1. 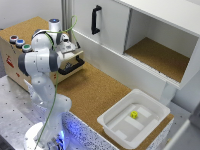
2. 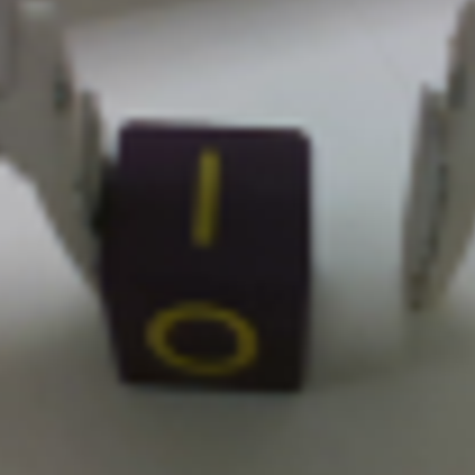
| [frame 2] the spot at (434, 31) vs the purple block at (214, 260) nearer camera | The purple block at (214, 260) |
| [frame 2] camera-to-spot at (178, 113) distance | 21.5 centimeters |
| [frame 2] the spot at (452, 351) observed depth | 17.7 centimeters |
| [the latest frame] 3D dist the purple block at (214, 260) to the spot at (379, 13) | 11.6 centimeters |
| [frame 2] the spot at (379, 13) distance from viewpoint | 23.5 centimeters |
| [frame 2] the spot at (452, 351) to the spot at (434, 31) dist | 8.9 centimeters |
